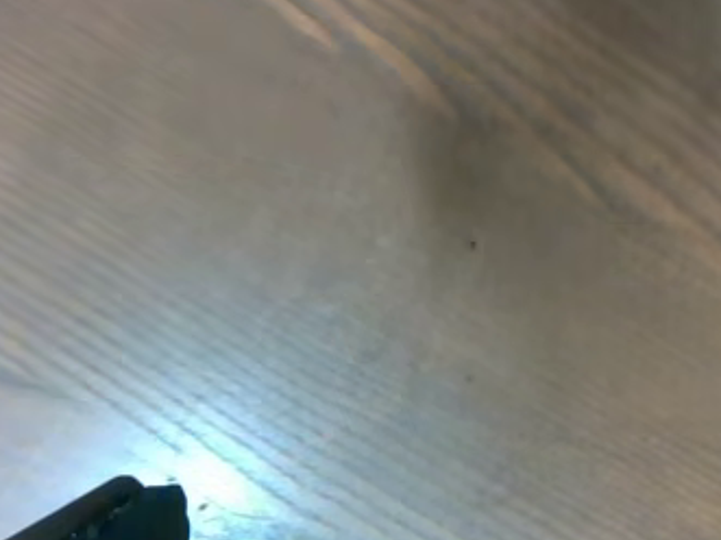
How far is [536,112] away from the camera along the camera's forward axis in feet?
1.007

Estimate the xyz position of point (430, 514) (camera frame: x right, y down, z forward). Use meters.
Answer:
(0.030, 0.105, 0.302)

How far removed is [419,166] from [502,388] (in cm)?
10.3

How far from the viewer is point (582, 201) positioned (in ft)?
1.000

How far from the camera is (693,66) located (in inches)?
12.04

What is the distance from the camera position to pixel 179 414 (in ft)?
1.004

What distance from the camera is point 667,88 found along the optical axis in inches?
12.04

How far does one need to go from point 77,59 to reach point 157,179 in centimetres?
5.9

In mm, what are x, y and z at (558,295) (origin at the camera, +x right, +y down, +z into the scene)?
(88, 11, 304)

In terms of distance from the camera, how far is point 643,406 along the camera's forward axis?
0.301 meters

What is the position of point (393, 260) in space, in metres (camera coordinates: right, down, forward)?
(0.015, -0.004, 0.306)

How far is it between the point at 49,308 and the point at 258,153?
10.4 cm

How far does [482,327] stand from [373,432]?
2.53 inches

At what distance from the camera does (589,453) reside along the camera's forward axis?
301mm

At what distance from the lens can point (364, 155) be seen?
308 mm

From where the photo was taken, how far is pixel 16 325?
309 millimetres

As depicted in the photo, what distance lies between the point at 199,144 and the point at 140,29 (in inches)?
2.13

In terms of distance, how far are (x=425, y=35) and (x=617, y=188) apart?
0.356 ft
